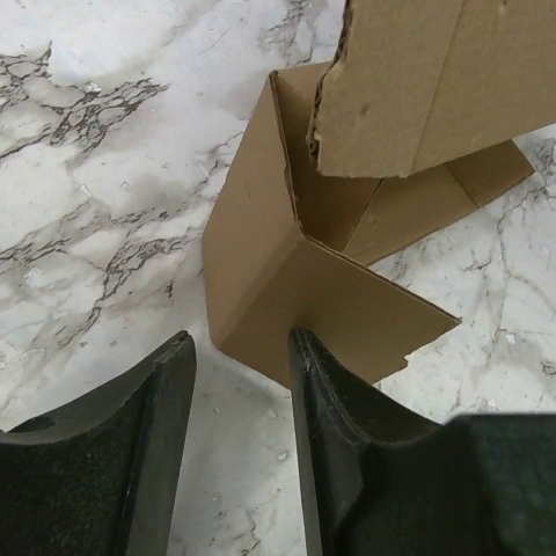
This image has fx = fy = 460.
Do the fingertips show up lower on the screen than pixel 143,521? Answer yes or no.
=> No.
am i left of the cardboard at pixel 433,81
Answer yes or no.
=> Yes.
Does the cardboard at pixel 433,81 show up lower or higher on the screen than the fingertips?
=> Higher.
